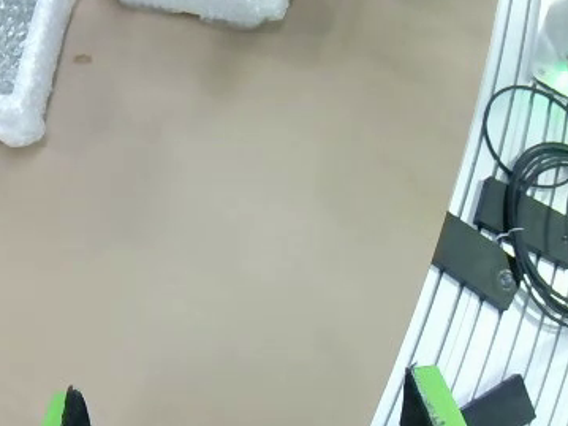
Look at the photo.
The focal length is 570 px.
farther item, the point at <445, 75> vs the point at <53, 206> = The point at <445, 75>
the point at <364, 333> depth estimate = 0.467 metres
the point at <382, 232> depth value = 0.490 metres
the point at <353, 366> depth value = 0.459 metres
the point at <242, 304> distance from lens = 0.457 metres
